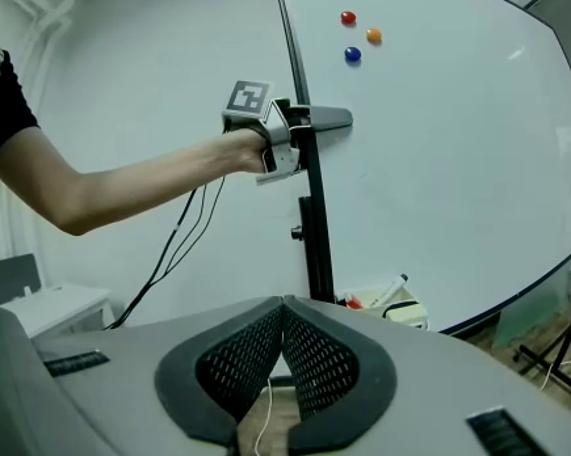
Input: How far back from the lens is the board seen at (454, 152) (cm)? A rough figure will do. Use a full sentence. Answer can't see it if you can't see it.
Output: The camera sees the board seen at (454, 152) at a depth of 28 cm.
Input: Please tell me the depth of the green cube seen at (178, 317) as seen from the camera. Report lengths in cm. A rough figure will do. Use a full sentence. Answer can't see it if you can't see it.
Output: can't see it
